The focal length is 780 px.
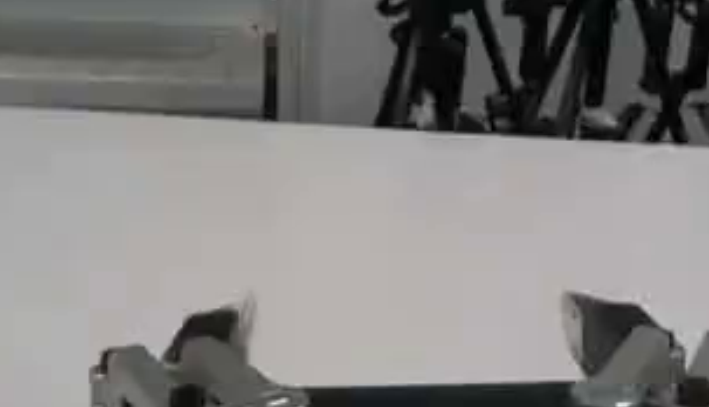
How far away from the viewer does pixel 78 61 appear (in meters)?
1.151

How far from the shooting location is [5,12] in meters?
1.392

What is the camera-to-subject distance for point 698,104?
4.355ft

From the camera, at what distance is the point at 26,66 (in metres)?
1.099

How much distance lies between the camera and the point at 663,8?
1225mm

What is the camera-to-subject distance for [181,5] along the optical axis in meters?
1.386

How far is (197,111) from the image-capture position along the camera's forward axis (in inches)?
41.87

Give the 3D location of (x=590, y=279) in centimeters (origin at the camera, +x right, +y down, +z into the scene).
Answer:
(13.7, 4.4, 44.5)

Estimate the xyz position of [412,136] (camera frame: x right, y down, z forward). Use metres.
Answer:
(0.050, -0.057, 0.651)

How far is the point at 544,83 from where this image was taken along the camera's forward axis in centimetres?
119.4

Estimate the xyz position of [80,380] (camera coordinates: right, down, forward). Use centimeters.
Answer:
(-11.7, 7.6, 34.6)

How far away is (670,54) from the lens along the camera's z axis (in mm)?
1327
